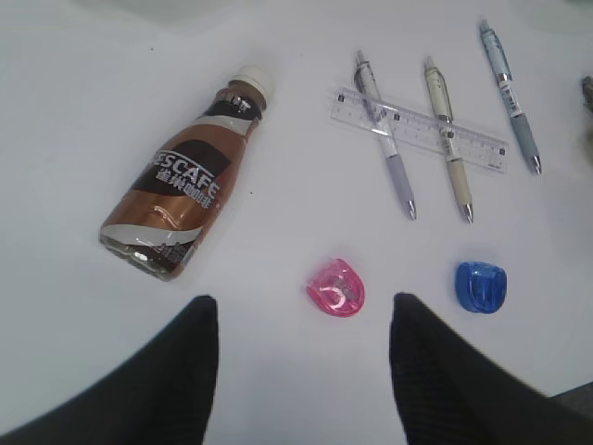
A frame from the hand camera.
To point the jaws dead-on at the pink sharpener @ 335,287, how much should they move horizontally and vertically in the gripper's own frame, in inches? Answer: right: 1.0 in, down: 4.2 in
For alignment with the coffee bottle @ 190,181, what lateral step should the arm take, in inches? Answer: left: 2.8 in
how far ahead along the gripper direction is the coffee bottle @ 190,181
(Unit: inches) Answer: around 6.8 in
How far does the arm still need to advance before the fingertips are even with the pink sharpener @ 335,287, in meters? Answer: around 0.196 m
